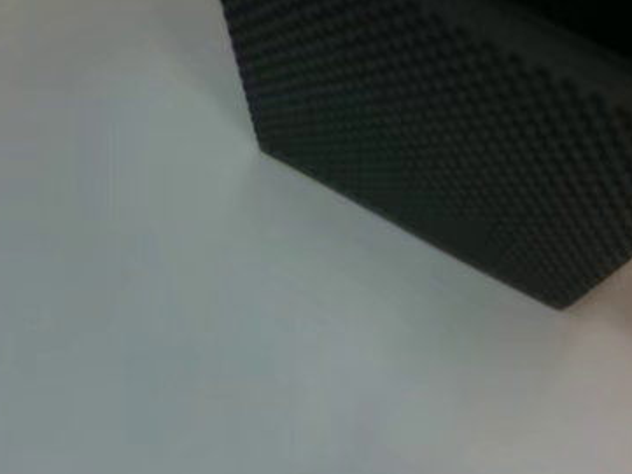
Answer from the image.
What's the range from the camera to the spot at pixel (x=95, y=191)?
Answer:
22.2 centimeters
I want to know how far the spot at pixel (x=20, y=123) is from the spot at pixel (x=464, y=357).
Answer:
10.6 centimeters
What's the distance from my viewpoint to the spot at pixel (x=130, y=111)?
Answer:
22.6 centimeters
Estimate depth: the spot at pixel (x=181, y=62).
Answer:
22.8 centimeters
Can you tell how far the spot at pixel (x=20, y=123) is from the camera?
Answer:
22.6 centimeters
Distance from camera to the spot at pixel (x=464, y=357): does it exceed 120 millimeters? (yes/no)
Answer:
Yes
